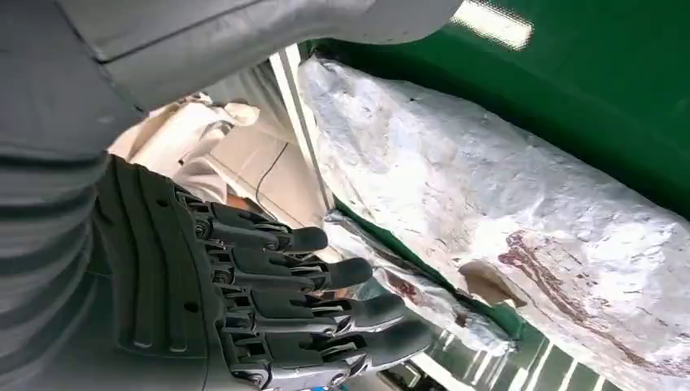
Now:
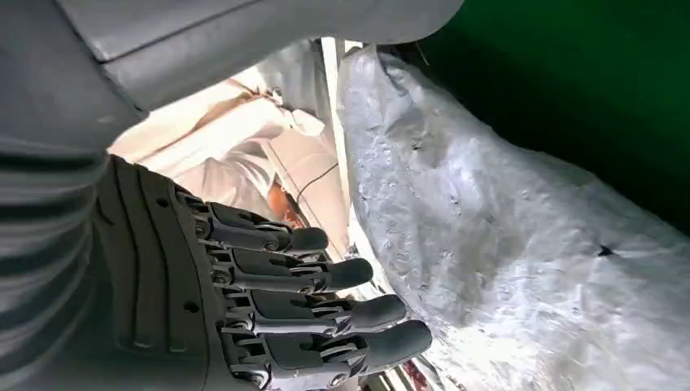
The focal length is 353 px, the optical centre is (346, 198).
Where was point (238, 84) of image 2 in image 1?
hidden
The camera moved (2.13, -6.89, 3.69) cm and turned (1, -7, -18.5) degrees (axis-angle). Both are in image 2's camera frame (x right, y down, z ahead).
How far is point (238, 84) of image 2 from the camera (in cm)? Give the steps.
In image 1: hidden, so can't triangulate
Depth by eye ≈ 93.3 cm
